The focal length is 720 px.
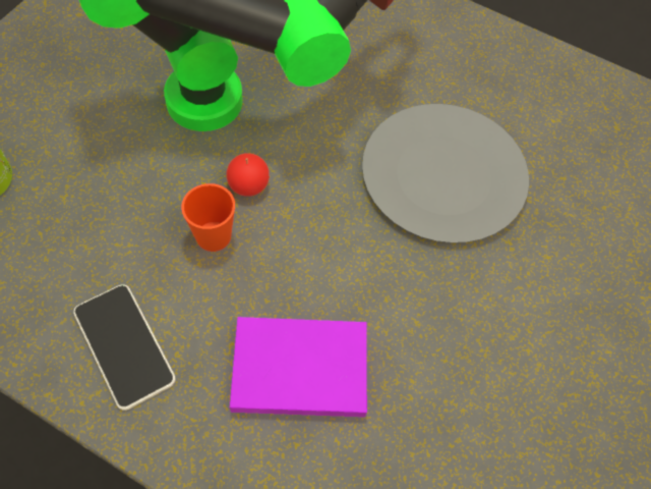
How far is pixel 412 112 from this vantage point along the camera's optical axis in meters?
1.113

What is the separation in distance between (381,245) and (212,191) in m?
0.247

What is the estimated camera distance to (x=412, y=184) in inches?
41.81

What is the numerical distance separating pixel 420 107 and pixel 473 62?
0.492 ft

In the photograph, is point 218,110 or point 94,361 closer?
point 94,361

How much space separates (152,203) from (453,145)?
45.7cm

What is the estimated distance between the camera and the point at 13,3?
2.078m

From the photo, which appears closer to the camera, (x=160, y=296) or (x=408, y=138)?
(x=160, y=296)

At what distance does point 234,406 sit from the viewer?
0.871 meters

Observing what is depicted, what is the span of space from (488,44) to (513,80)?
85mm

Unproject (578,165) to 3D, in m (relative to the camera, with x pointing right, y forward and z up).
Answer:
(0.385, 1.099, 0.120)

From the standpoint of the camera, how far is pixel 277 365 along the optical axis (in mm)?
900

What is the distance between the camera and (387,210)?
102.4cm

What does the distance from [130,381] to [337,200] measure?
1.249 ft

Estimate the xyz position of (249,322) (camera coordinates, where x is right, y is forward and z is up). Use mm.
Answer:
(-97, 925, -100)

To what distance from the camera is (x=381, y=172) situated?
3.481ft

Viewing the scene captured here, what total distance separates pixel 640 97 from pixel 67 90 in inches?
35.95

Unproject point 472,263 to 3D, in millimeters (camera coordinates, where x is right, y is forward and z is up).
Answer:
(205, 1008, -26)

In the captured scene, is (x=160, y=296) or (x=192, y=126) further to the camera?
(x=192, y=126)

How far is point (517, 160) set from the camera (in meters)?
1.079

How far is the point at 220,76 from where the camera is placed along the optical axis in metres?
1.016
